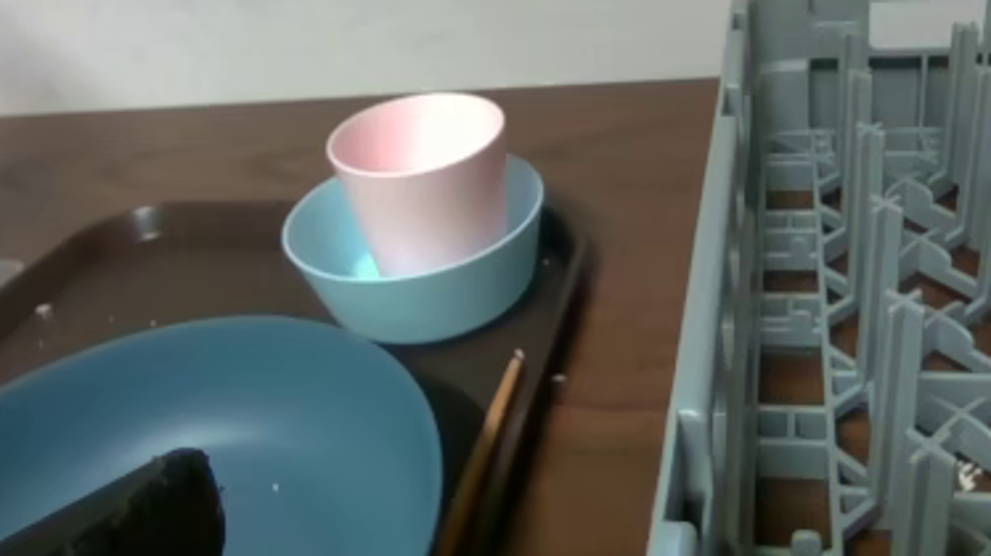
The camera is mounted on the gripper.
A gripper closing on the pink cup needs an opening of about 0.07 meters.
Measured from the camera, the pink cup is 0.35 meters away.
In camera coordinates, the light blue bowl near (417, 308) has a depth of 0.36 meters.
